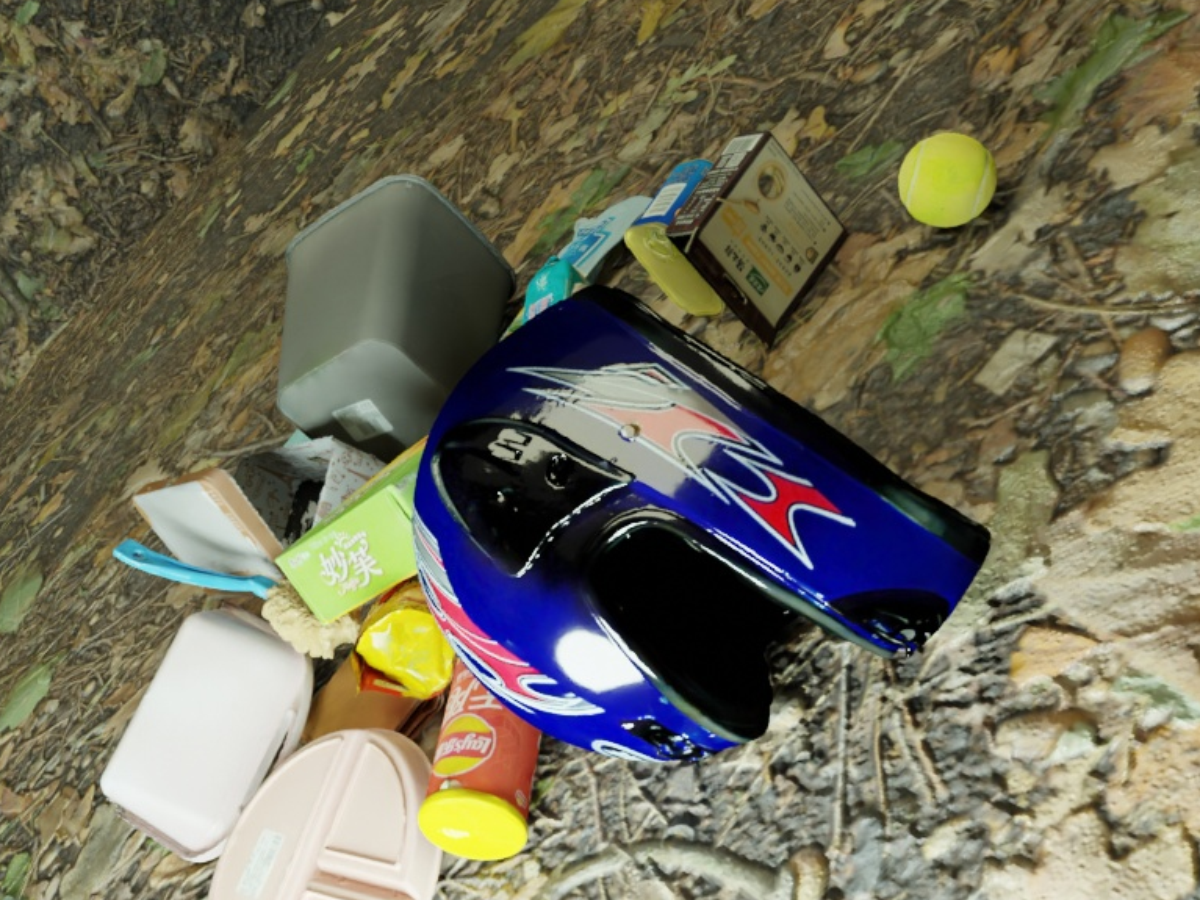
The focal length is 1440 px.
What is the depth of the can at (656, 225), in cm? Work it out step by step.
Opposite edges: (684, 161), (699, 317)
True span parallel to the image plane: about 12.9 cm
Span in the image = sqrt((699 - 684)^2 + (317 - 161)^2) = 157 px
Distance from the camera = focal length * true span / span in the image = 1440 * 12.9 / 157 = 118.3 cm
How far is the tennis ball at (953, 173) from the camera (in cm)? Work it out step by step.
Opposite edges: (897, 179), (997, 179)
True span parallel to the image plane: about 7.0 cm
Span in the image = 997 - 897 = 100 px
Distance from the camera = focal length * true span / span in the image = 1440 * 7.0 / 100 = 100.8 cm
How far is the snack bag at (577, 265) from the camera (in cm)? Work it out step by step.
Opposite edges: (506, 336), (651, 200)
True span parallel to the image plane: about 19.2 cm
Span in the image = sqrt((651 - 506)^2 + (336 - 200)^2) = 199 px
Distance from the camera = focal length * true span / span in the image = 1440 * 19.2 / 199 = 138.9 cm
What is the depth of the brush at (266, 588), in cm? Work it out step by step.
Opposite edges: (124, 540), (350, 645)
True span parallel to the image plane: about 21.3 cm
Span in the image = sqrt((350 - 124)^2 + (645 - 540)^2) = 249 px
Distance from the camera = focal length * true span / span in the image = 1440 * 21.3 / 249 = 123.2 cm
